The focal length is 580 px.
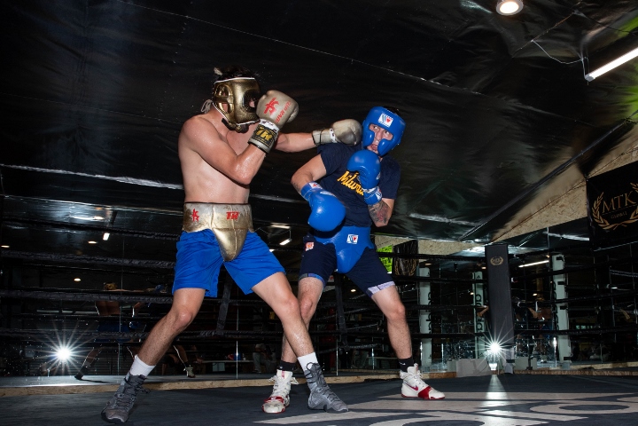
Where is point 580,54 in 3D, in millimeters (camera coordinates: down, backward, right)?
(-1169, -4254, 1935)

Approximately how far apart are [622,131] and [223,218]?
15.0 ft

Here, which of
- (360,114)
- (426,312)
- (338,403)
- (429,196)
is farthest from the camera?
(426,312)

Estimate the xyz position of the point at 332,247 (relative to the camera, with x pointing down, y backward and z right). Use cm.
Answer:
(17, -289, 7)

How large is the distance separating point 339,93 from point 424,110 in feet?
2.50

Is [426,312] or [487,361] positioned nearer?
[487,361]

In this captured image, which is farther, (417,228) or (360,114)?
(417,228)

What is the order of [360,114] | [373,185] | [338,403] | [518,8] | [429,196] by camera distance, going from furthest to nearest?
[429,196] → [360,114] → [518,8] → [373,185] → [338,403]

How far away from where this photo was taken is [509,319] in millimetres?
4805

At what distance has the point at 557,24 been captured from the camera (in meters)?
3.89

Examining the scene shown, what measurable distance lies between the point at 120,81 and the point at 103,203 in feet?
6.71

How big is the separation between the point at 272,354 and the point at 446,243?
292 centimetres

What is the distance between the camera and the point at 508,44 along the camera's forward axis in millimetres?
4027

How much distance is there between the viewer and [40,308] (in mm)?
6750

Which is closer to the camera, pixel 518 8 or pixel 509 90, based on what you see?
pixel 518 8

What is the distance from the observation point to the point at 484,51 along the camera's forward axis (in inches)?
159

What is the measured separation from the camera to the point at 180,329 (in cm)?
221

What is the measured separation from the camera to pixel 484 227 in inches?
266

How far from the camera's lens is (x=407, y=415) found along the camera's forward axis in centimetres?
189

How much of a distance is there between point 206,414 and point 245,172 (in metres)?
0.93

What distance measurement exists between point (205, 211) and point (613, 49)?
136 inches

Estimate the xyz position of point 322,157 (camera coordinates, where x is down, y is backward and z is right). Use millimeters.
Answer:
(-279, -2902, 16)

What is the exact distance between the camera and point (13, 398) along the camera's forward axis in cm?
339
